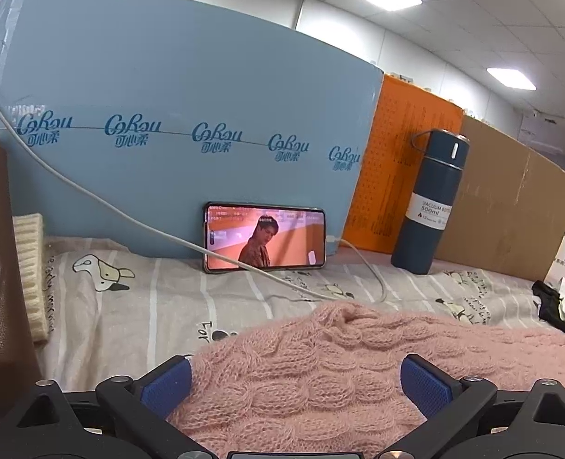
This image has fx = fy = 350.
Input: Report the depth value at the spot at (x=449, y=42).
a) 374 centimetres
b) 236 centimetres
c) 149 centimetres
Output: a) 374 centimetres
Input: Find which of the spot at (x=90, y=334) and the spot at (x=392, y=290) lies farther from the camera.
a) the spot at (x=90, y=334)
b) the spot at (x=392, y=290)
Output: b) the spot at (x=392, y=290)
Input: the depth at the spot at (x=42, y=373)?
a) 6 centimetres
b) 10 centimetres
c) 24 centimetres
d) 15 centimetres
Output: d) 15 centimetres
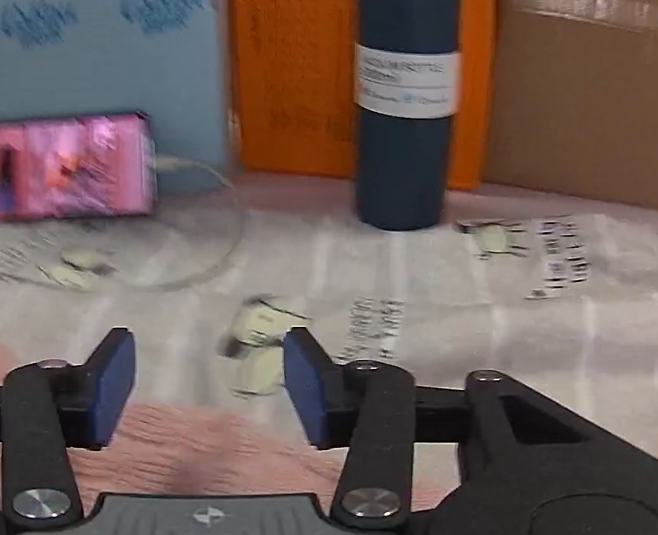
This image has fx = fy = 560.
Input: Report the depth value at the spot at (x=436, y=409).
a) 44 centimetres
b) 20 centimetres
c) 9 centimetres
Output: c) 9 centimetres
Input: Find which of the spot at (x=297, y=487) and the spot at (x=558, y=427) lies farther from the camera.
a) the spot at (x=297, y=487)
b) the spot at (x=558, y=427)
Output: a) the spot at (x=297, y=487)
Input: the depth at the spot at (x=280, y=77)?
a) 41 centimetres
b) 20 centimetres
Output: a) 41 centimetres
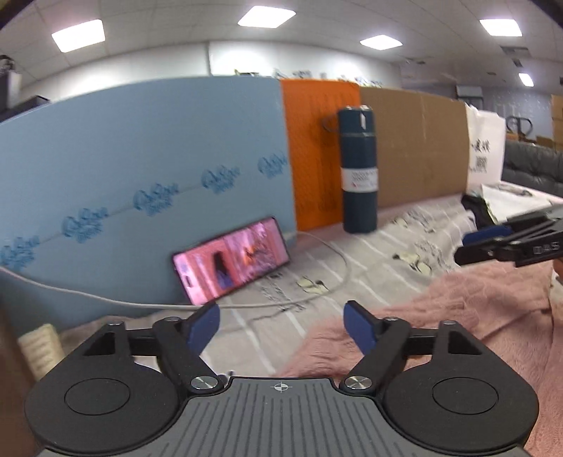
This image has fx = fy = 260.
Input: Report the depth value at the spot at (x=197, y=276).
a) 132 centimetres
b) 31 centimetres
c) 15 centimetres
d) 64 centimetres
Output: b) 31 centimetres
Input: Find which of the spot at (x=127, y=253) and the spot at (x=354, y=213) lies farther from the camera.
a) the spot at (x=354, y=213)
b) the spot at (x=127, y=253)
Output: a) the spot at (x=354, y=213)
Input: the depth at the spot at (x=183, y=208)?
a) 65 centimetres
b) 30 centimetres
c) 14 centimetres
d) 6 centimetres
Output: b) 30 centimetres
